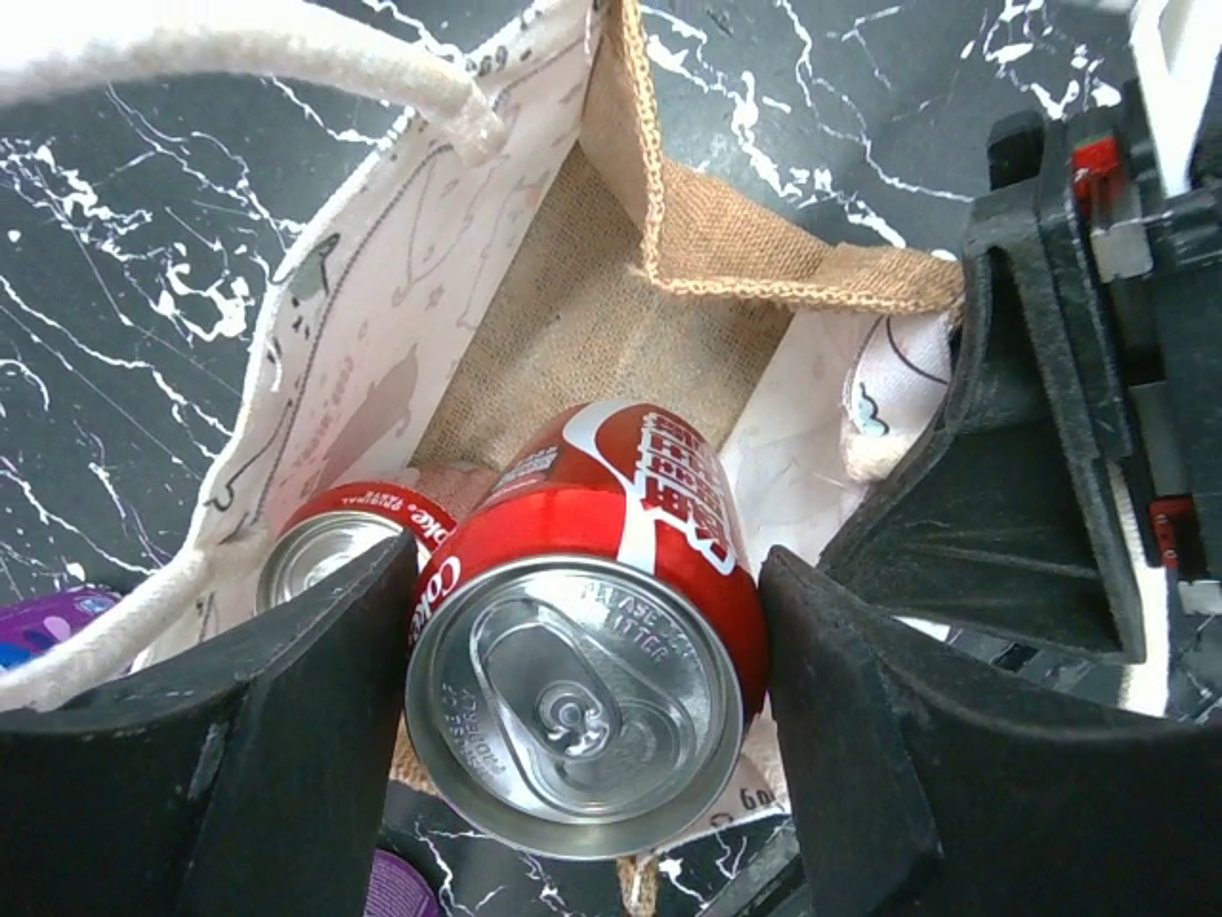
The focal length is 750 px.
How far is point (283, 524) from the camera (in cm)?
20.2
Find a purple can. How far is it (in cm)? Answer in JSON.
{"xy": [44, 621], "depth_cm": 27.8}
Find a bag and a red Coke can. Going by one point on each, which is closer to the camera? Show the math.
Bag: at (516, 266), depth ≈ 29.6 cm
Red Coke can: at (587, 673), depth ≈ 11.6 cm
Comparison: 11.6 < 29.6
Closer: red Coke can
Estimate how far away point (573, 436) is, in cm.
16.1
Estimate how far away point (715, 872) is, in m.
0.315
